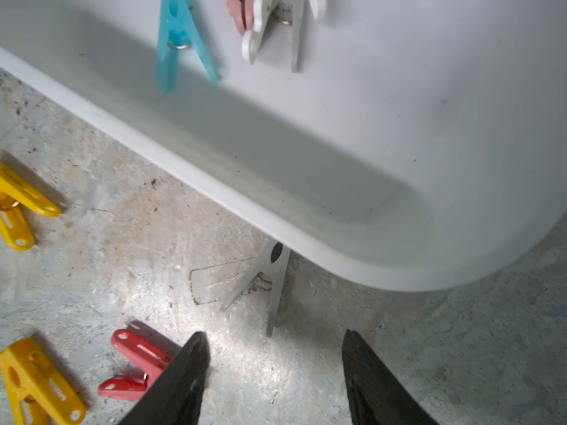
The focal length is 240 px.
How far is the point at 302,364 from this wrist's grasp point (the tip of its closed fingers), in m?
0.05

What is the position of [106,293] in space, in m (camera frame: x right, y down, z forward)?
(-0.103, 0.044, 0.133)

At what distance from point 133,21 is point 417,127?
0.17 meters

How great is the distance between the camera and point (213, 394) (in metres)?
0.13

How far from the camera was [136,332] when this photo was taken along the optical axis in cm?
13.2

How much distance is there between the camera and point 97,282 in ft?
0.44

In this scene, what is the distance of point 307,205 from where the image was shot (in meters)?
0.13

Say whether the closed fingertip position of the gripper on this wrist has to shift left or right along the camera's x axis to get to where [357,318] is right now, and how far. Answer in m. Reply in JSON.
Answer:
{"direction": "right", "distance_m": 0.045}

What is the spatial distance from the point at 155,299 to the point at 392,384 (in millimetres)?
121

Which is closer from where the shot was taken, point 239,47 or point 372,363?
point 372,363

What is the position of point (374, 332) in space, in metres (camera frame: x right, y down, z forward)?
(0.048, 0.060, 0.132)

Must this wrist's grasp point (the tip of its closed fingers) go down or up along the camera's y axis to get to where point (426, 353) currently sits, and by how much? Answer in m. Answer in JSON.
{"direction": "down", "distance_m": 0.020}

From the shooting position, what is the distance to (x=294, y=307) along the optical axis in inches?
5.21

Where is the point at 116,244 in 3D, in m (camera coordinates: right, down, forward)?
(-0.098, 0.018, 0.134)

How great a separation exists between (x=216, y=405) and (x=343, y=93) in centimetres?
17.5

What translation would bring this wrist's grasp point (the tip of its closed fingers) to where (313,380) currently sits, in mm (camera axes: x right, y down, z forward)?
(21, 35, 35)

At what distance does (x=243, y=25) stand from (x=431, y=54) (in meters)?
0.10

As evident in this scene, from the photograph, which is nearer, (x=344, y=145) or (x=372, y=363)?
(x=372, y=363)

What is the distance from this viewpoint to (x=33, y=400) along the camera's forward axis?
0.13 metres

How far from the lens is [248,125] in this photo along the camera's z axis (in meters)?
0.13

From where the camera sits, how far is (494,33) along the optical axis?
0.417ft

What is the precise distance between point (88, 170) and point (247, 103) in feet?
0.33

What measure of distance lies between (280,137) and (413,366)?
0.441ft

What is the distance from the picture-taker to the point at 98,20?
0.445 ft

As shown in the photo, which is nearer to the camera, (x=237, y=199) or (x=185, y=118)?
(x=237, y=199)
